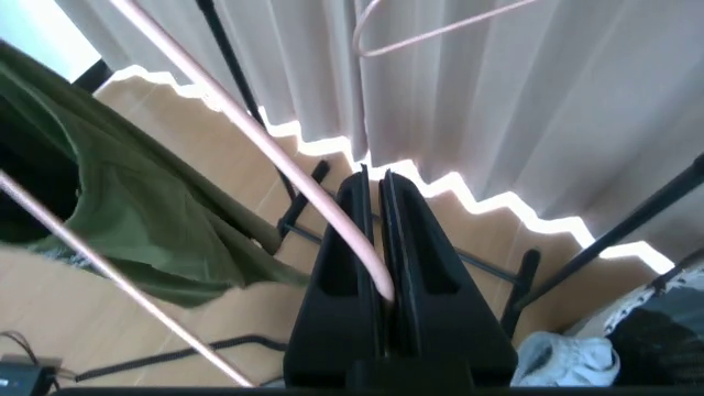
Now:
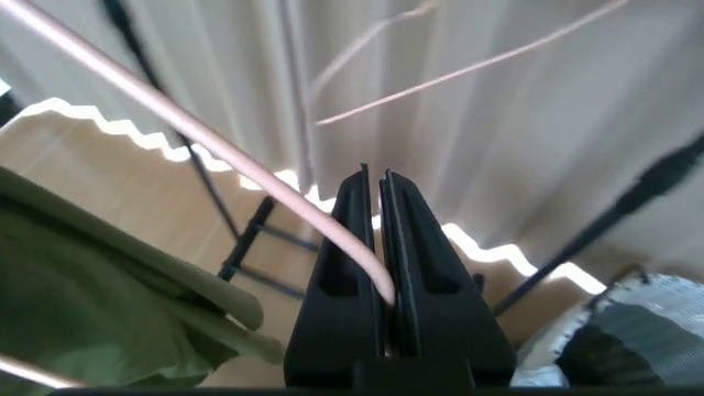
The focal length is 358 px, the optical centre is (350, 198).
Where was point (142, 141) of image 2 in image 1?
[212, 104]
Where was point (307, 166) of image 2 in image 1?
[362, 132]
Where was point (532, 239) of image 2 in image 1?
[600, 211]
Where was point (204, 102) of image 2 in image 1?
[266, 65]
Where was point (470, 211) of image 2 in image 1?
[530, 181]
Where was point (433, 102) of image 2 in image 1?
[495, 61]
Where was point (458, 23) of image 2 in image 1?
out of view
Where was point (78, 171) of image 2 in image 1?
[157, 131]
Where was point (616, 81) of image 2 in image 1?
out of view
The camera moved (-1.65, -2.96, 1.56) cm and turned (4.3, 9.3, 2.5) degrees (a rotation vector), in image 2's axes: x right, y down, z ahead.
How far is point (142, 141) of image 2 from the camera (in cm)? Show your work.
Match in image 1: (212, 104)
Lens distortion: small
Without the rotation = (212, 104) rotated by (-4.3, -9.3, -2.5) degrees = (139, 134)
Shift in y = 134 − 141 = -7 px, too small to triangulate
Estimated depth ≈ 127.6 cm
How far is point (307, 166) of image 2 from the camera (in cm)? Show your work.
Match in image 1: (362, 132)
Lens distortion: small
Without the rotation = (362, 132) rotated by (-4.3, -9.3, -2.5) degrees = (301, 160)
Shift in x = 301 − 307 = -6 px, too small to triangulate
Estimated depth ≈ 110.2 cm
